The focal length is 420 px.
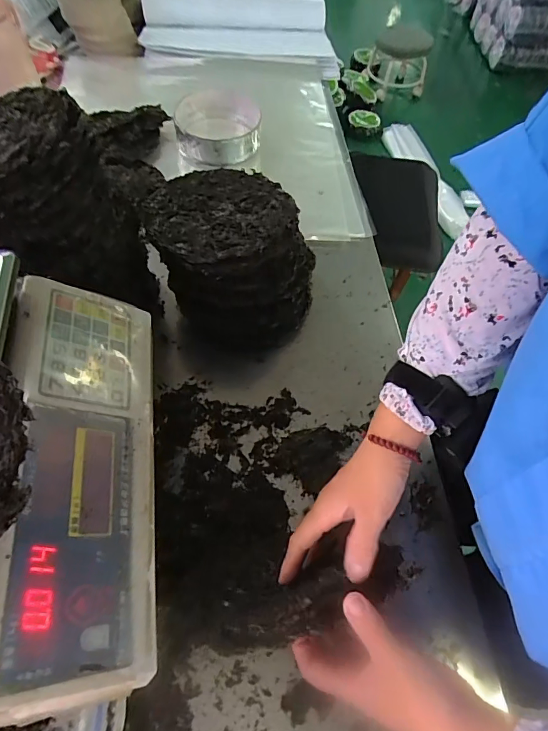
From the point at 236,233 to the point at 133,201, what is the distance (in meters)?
0.171

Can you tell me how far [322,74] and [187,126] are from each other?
1.652 ft

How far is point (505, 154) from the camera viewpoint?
0.896 ft

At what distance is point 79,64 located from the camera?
106.3 centimetres

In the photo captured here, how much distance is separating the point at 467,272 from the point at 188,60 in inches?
44.48

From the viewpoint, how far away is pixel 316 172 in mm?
919

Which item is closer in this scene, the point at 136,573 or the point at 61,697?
the point at 61,697

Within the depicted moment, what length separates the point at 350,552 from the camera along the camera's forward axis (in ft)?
1.075

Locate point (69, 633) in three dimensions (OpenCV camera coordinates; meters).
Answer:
(-0.134, 0.175, 0.275)

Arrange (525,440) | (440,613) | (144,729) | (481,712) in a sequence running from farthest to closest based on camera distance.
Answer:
(440,613)
(144,729)
(481,712)
(525,440)

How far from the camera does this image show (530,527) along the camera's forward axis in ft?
0.803

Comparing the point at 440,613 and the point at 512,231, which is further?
the point at 440,613

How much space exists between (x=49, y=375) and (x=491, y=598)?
55.0cm

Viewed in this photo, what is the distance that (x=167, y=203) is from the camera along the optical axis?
57.1 centimetres

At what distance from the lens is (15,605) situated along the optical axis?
26.3cm

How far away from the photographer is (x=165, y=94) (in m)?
1.116

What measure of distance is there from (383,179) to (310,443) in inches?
43.31

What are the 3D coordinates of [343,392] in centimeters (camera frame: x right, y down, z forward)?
(10.6, 4.1, 63.8)

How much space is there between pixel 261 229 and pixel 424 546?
45.7cm

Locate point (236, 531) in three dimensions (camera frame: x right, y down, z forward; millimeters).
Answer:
(-46, 203, 512)

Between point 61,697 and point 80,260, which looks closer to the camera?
point 61,697

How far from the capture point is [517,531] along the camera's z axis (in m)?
0.255

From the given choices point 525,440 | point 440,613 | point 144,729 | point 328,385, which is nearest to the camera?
point 525,440
